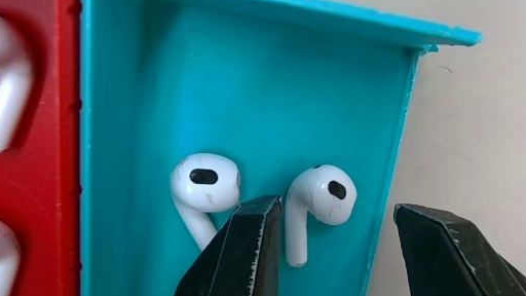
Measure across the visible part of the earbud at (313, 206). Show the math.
Real size: about 2.3 cm
Opposite edges: (286, 235), (346, 173)
Size in the image = sqrt((346 - 286)^2 + (235 - 173)^2) = 86 px
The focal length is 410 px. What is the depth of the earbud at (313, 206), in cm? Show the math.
Depth = focal length * real size / size in the image = 410 * 2.3 / 86 = 11.0 cm
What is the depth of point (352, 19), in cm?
7.6
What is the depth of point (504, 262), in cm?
7.3
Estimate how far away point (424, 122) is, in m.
0.116
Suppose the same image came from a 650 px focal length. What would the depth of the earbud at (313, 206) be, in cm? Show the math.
Depth = focal length * real size / size in the image = 650 * 2.3 / 86 = 17.4 cm
